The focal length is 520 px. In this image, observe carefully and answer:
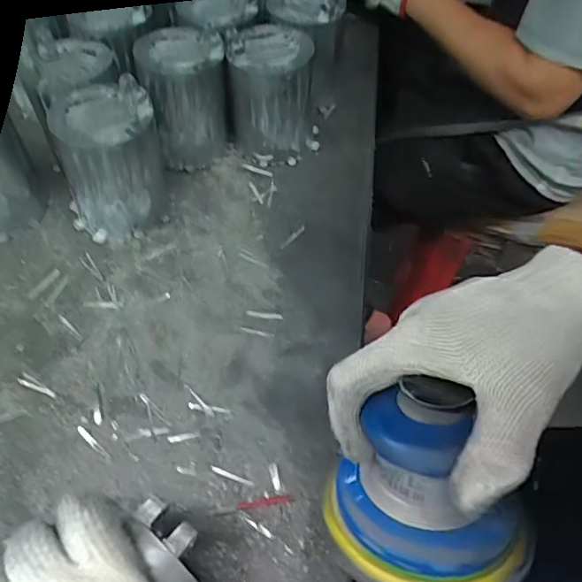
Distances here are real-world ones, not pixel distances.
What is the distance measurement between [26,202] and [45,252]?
0.184ft

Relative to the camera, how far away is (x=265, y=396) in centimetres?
41.6

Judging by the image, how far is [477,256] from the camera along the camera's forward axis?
1022 millimetres

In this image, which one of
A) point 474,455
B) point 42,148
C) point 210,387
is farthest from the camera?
point 42,148

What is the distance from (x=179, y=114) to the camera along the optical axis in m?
0.52

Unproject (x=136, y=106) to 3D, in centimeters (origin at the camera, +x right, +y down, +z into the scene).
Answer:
(-13.5, -16.1, 45.5)

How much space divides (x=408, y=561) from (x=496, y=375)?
0.340ft

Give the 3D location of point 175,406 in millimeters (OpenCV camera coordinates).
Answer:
(-91, 91, 411)

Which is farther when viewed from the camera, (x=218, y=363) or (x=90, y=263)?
(x=90, y=263)

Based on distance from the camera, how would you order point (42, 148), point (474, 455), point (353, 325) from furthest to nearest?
1. point (42, 148)
2. point (353, 325)
3. point (474, 455)

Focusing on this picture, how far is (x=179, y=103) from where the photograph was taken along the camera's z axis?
20.12 inches

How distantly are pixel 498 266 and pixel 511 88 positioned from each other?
48.3cm

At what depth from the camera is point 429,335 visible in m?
0.27

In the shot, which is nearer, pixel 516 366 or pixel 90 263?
pixel 516 366

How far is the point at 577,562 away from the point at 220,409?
0.932 ft

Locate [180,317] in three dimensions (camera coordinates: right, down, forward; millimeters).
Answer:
(-97, 23, 459)

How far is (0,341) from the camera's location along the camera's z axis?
1.459 ft

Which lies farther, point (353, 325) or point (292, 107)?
point (292, 107)

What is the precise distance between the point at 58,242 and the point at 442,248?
725 millimetres

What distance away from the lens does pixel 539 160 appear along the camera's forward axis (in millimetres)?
732

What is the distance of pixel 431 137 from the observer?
78.7cm

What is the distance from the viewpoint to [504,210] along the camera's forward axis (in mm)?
846

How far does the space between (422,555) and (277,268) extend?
292 millimetres
